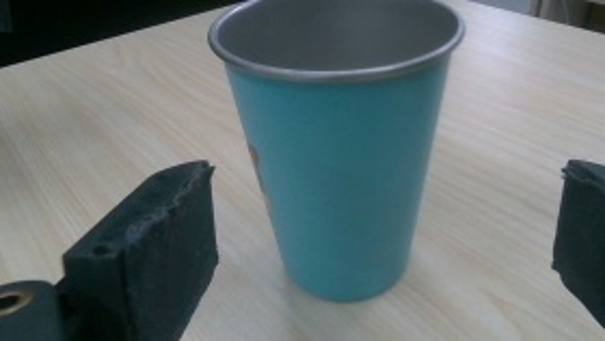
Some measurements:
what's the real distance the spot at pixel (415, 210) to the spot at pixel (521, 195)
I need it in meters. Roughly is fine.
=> around 0.09 meters
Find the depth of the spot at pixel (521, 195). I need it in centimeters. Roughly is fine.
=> around 25 centimeters
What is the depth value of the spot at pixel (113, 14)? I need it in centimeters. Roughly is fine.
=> around 89 centimeters
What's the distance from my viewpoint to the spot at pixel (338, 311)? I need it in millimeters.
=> around 202 millimeters
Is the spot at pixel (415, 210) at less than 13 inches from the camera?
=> yes
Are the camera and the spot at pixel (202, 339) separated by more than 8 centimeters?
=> yes
